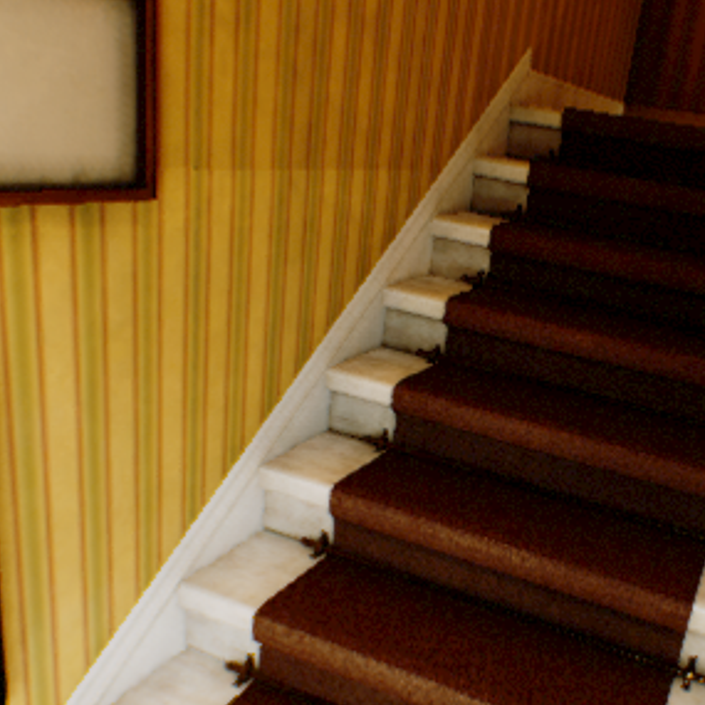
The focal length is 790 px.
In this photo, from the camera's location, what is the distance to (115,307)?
189 cm

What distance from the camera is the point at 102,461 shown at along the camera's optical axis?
1.95m

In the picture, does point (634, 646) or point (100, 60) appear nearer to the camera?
point (100, 60)

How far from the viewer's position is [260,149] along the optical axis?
2188 mm

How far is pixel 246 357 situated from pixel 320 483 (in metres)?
0.43

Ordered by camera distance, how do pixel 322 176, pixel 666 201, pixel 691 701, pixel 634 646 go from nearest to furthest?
pixel 691 701, pixel 634 646, pixel 322 176, pixel 666 201

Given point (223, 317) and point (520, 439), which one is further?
point (520, 439)

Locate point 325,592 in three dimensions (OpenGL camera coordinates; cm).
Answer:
(-6, -68, -223)

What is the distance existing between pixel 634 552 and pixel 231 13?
1.69 metres

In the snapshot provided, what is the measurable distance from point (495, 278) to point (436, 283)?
0.23m

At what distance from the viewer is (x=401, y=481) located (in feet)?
7.92

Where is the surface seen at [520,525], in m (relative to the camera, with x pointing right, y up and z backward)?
(0.49, -0.50, -2.18)

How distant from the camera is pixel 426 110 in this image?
2913 mm

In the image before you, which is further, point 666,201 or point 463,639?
point 666,201

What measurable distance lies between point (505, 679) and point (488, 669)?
0.05 meters

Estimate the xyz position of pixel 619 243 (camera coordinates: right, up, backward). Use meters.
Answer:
(1.04, 0.42, -2.95)

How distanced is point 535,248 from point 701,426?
92 centimetres

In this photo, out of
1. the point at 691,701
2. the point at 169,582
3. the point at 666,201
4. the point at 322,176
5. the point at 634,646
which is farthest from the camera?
the point at 666,201

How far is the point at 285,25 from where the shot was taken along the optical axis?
85.2 inches

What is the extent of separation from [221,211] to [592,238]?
1530mm

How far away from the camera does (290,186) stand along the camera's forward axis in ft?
7.64

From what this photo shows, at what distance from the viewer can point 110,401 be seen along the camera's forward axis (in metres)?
1.93

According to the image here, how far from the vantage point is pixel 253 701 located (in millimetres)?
2140
